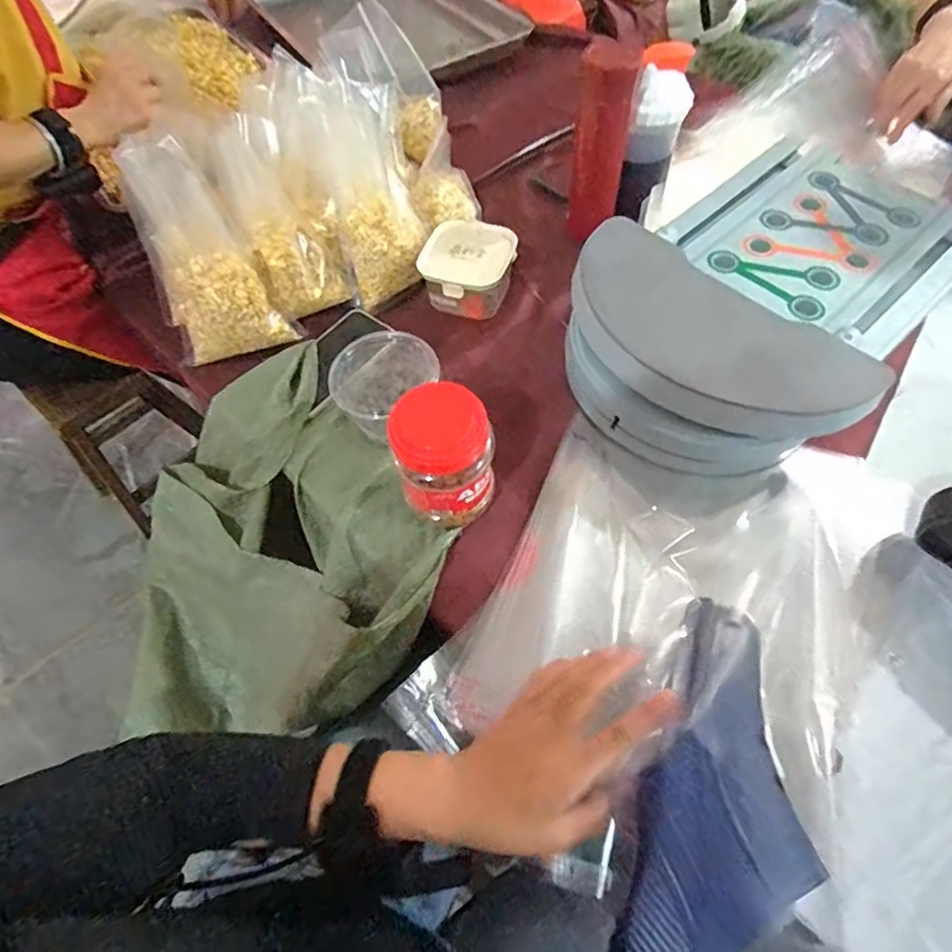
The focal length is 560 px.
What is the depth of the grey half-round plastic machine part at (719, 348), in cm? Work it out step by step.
Endpoints: (584, 244), (875, 409)
Actual size ≈ 34.3 cm
Apparent size = √((875 − 584)² + (409 − 244)²) = 335 px
Distance from the camera = focal length × actual size / apparent size = 560 × 34.3 / 335 = 57.3 cm
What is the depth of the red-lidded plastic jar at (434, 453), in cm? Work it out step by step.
Endpoints: (442, 380), (443, 526)
Actual size ≈ 14.0 cm
Apparent size = √((443 − 442)² + (526 − 380)²) = 146 px
Distance from the camera = focal length × actual size / apparent size = 560 × 14.0 / 146 = 53.7 cm
